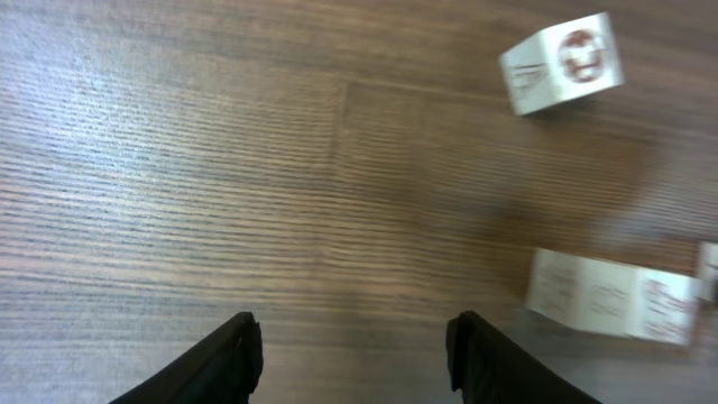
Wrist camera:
[request] From the wrist cam's point of view, where is the cube at [562, 65] relative to the gripper's aim, horizontally and vertically (cm)? A rough figure will do. Leave out the unit. Count right and down as positive.
[reply] 8, -6
[request] How far must I push the gripper forward so the fingertips line up with the cube at [562, 65] (cm)? A rough figure will do. Leave out the unit.
[reply] 8
